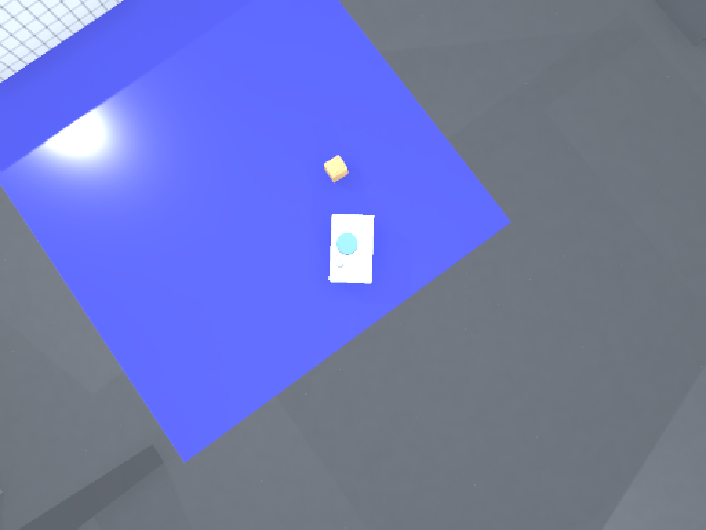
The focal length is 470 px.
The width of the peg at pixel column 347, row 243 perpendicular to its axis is 5 cm.
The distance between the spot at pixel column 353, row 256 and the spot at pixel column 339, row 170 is 22 cm.
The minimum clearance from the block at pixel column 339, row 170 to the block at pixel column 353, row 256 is 9 cm.
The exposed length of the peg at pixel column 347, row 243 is 2 cm.
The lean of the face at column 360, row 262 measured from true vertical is 89 degrees.
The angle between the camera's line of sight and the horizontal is 84 degrees.
